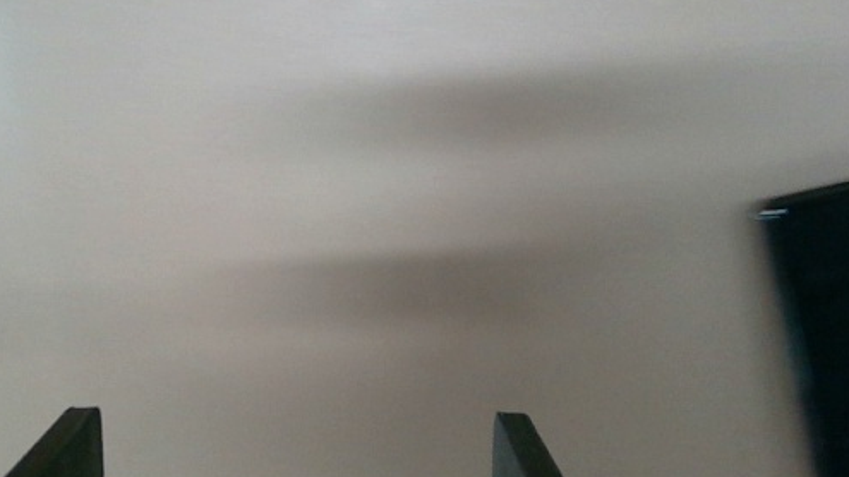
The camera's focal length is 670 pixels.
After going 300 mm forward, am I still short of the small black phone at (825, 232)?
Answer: No.
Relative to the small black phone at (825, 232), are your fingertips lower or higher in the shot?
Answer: Lower.
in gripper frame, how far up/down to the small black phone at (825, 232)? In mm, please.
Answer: 28 mm up.
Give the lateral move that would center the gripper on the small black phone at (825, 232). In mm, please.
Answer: 214 mm right.
